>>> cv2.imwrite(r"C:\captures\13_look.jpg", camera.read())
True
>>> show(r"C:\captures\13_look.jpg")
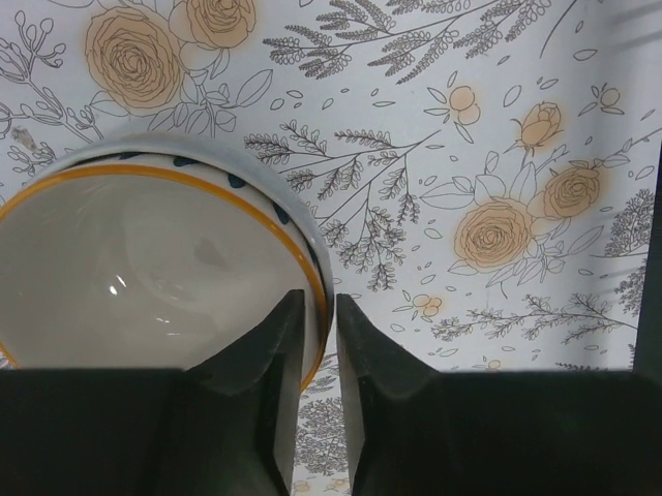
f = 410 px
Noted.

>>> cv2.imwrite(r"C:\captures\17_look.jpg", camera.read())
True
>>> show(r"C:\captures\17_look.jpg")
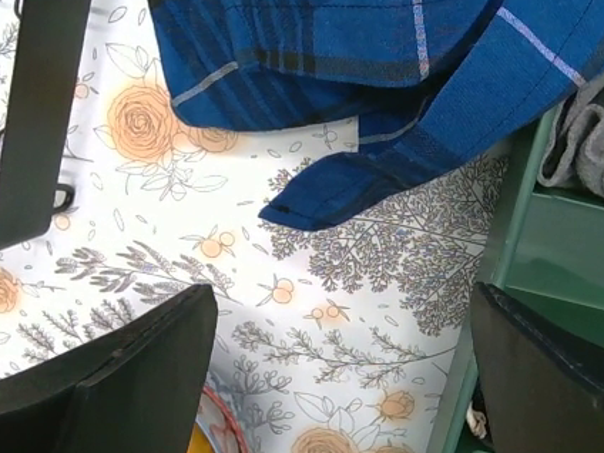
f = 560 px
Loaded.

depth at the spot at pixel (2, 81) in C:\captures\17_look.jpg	0.321 meters
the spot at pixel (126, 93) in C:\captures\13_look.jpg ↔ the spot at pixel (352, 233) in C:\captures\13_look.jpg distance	0.118 meters
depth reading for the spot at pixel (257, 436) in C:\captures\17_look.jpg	0.340 meters
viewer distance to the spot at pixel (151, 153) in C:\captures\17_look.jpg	0.314 meters
